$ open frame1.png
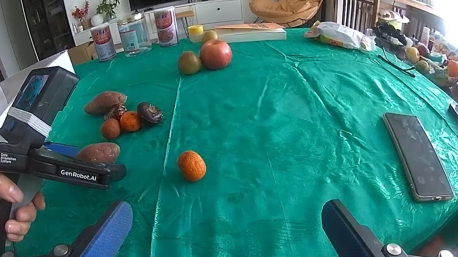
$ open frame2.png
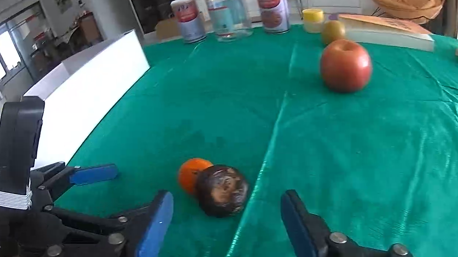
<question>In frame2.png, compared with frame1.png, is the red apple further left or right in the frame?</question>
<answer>Right</answer>
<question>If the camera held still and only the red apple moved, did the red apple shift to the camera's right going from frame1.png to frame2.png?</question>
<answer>Yes</answer>
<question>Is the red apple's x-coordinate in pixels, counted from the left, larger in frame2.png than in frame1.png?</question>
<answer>Yes</answer>
